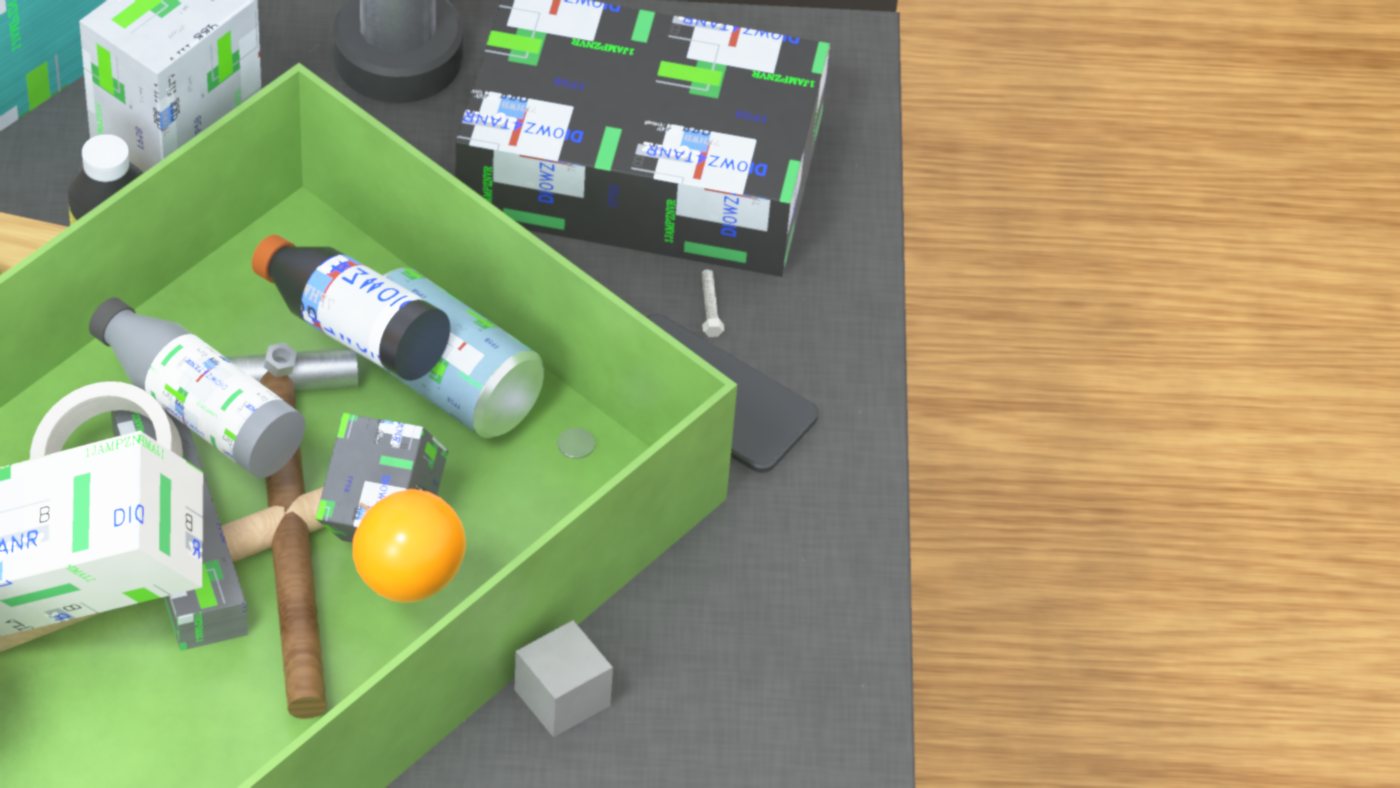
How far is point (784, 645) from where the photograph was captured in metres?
2.649

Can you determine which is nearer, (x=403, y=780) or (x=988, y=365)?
(x=403, y=780)

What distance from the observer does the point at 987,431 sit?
3555 mm

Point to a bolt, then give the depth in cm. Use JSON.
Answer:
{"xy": [712, 321], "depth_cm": 280.2}

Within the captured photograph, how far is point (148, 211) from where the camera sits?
273.7 cm

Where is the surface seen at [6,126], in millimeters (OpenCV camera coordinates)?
(-489, -189, 2895)

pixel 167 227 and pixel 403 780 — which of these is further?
pixel 167 227

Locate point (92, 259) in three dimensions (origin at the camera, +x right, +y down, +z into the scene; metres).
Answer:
(-0.402, -0.089, 2.717)

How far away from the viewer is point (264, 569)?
2661mm

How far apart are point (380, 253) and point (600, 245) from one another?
0.153m

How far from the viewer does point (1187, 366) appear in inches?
142.27

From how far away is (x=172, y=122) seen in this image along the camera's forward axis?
2.756m

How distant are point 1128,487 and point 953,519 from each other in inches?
6.21

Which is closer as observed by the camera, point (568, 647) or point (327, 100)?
point (568, 647)

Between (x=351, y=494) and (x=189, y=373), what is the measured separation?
132mm

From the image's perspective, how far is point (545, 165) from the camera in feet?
9.203

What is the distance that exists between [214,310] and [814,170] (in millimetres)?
439

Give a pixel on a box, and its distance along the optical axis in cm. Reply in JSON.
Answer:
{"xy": [644, 130], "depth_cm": 282.0}

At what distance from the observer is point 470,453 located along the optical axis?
8.959ft
